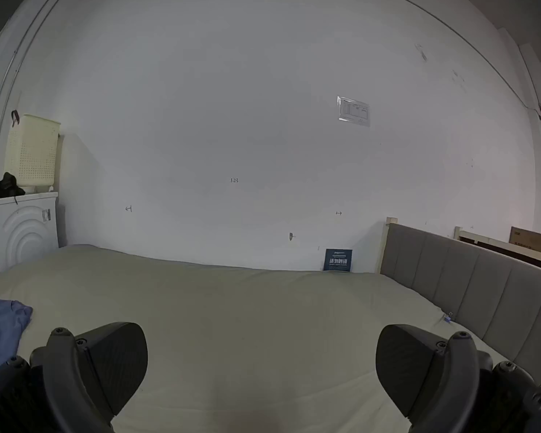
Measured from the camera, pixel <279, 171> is 1.10 metres away.
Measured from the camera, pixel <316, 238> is 1.15 metres away.
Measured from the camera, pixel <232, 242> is 1.11 metres away.
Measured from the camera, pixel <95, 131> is 0.96 metres away.
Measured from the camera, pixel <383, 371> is 0.06 metres away.
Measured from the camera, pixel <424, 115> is 1.13 metres away.
